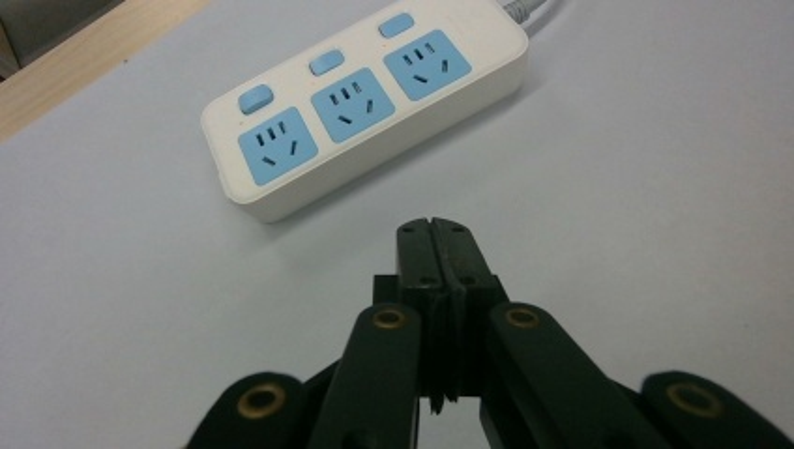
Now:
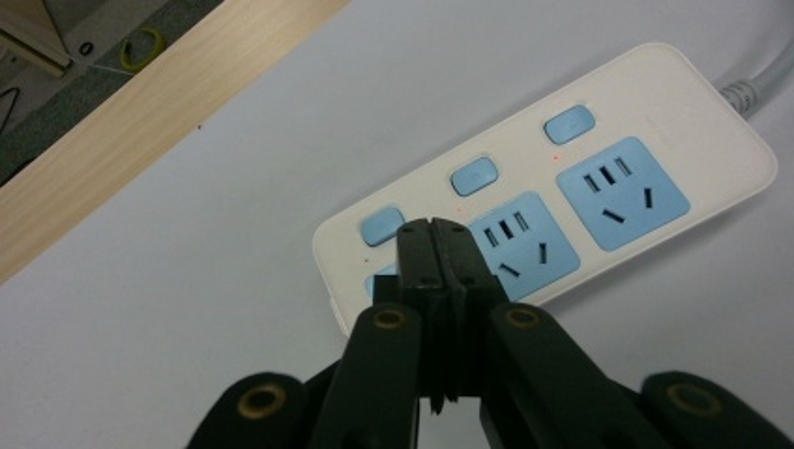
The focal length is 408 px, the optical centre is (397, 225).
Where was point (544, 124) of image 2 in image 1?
[378, 26]
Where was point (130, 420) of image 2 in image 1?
[32, 290]
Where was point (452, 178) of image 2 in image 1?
[310, 64]
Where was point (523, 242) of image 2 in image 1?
[356, 100]
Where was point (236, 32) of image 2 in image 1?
[167, 1]
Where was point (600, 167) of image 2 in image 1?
[414, 49]
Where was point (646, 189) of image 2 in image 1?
[444, 61]
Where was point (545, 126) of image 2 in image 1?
[380, 27]
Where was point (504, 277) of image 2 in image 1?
[341, 124]
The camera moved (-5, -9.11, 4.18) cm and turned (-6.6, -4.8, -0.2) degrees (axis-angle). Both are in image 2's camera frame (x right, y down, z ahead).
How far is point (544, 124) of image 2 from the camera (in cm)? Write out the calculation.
In image 1: (378, 26)
Lens distortion: small
Corrected for the turn = (378, 26) rotated by (6.6, 4.8, 0.2) degrees = (413, -36)
Shift in y = -36 − 124 = -160 px
Pixels from centre = -36 − 225 = -261 px
Depth = (focal length × move down − pixels from centre × move ahead) / shift = (408 × (-9.11) − (-261) × 4.18) / (-160) = (-3716.88 − (-1090.98)) / (-160) = -2625.9 / (-160) = 16.4 cm
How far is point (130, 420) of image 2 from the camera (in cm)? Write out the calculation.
In image 1: (32, 290)
Lens distortion: small
Corrected for the turn = (32, 290) rotated by (6.6, 4.8, 0.2) degrees = (93, 239)
Shift in y = 239 − 420 = -181 px
Pixels from centre = 239 − 225 = 14 px
Depth = (focal length × move down − pixels from centre × move ahead) / shift = (408 × (-9.11) − 14 × 4.18) / (-181) = (-3716.88 − 58.52) / (-181) = -3775.4 / (-181) = 20.9 cm
